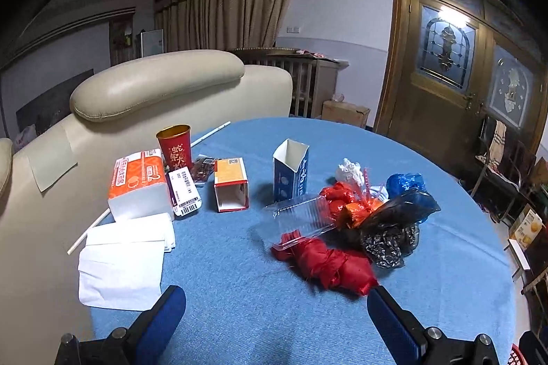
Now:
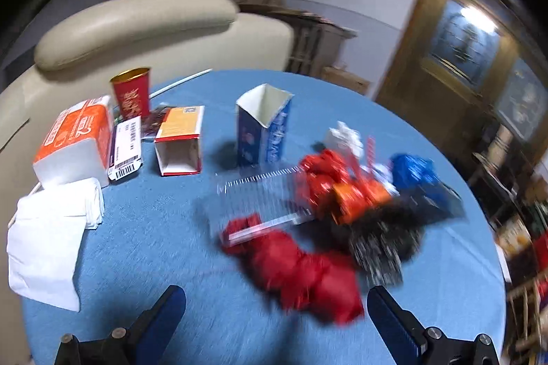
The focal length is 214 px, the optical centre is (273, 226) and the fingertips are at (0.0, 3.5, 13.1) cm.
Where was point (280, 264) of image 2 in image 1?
[317, 258]
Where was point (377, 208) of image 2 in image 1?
[375, 215]
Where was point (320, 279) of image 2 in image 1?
[345, 264]
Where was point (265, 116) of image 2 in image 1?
[293, 164]
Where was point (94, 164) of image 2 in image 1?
[165, 203]
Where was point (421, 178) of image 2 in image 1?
[409, 189]
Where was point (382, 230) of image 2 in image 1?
[382, 229]
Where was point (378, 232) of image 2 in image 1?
[380, 232]
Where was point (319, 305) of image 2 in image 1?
[346, 282]
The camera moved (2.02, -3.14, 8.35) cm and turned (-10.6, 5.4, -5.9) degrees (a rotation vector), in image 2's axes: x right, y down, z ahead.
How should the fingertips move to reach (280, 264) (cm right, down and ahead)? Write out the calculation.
Match in image 1: (317, 258)
Lens distortion: small
With the camera's turn undone = (317, 258) rotated by (10.6, -5.4, 5.9) degrees = (295, 221)
Parallax in y = 221 − 264 = -43 px
Pixels from centre = 221 − 226 = -5 px
Depth = (focal length × move down − pixels from centre × move ahead) ÷ parallax = (214 × (-3.14) − (-5) × 8.35) ÷ (-43) = (-671.96 − (-41.75)) ÷ (-43) = -630.21 ÷ (-43) = 14.7 cm
Right of the camera = (x − centre x) × depth ÷ focal length = (280 − 273) × 14.7 ÷ 214 = 0.5 cm
Down from the camera = (y − centre y) × depth ÷ focal length = (264 − 226) × 14.7 ÷ 214 = 2.6 cm
Offset = (right, down, depth) − fingertips = (0.5, 2.6, 14.7) − (0.0, 3.5, 13.1) = (0.5, -0.9, 1.6) cm
Would the fingertips close on that exact spot? no
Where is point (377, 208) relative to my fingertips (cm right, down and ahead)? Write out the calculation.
Match in image 1: (375, 215)
Lens distortion: small
With the camera's turn undone = (375, 215) rotated by (10.6, -5.4, 5.9) degrees = (356, 185)
Parallax in y = 185 − 208 = -23 px
Pixels from centre = 185 − 226 = -41 px
Depth = (focal length × move down − pixels from centre × move ahead) ÷ parallax = (214 × (-3.14) − (-41) × 8.35) ÷ (-23) = (-671.96 − (-342.35)) ÷ (-23) = -329.61 ÷ (-23) = 14.3 cm
Right of the camera ≈ 7.6 cm
Down from the camera ≈ -1.3 cm
Offset = (right, down, depth) − fingertips = (7.6, -1.3, 14.3) − (0.0, 3.5, 13.1) = (7.6, -4.8, 1.2) cm
Would the fingertips close on that exact spot? no
